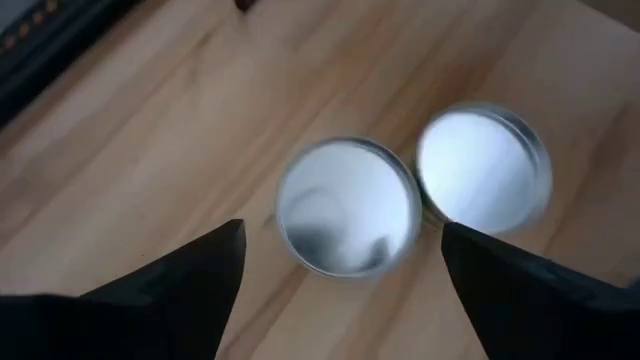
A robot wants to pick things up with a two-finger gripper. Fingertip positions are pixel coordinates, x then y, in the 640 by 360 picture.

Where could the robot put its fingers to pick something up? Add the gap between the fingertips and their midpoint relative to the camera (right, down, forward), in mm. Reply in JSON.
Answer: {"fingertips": [[383, 137], [421, 253]], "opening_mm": 71, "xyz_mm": [46, 6, 187]}

